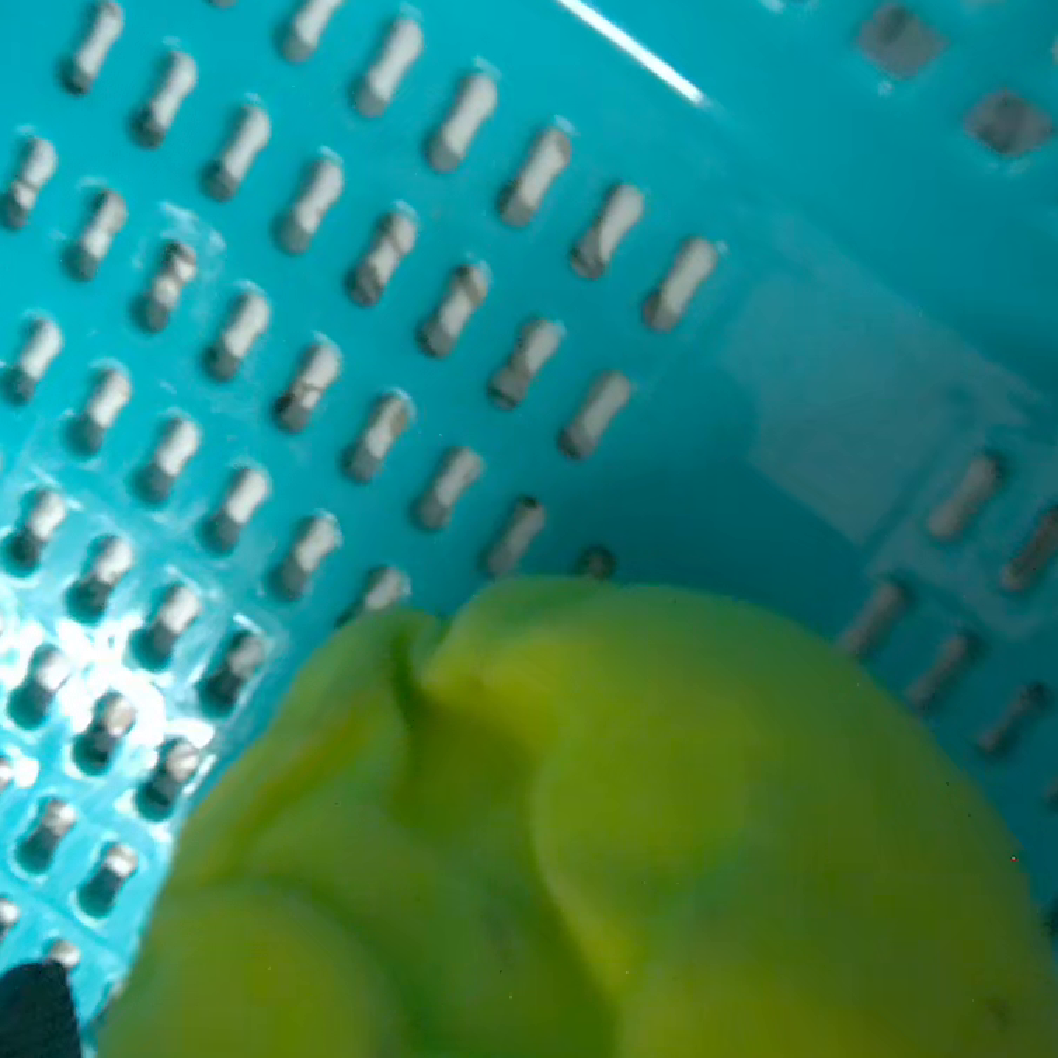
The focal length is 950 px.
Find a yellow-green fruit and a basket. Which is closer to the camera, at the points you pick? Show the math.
Yellow-green fruit: pixel (591, 1025), depth ≈ 5.8 cm
Basket: pixel (48, 177), depth ≈ 10.0 cm
Depths: 5.8 < 10.0
Answer: yellow-green fruit
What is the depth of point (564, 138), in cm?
9.6
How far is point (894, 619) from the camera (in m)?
0.10
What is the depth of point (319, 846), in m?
0.07
